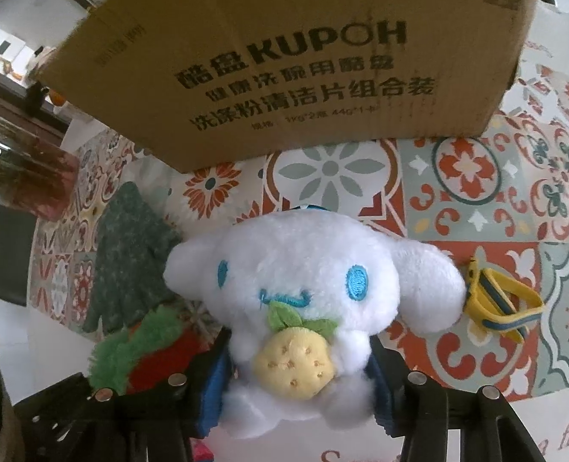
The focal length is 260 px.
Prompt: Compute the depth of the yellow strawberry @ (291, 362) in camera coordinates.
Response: 76 mm

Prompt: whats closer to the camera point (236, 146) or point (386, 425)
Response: Point (386, 425)

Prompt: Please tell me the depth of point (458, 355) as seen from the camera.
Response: 110 mm

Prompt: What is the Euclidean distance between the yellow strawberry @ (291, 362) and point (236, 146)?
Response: 142 mm

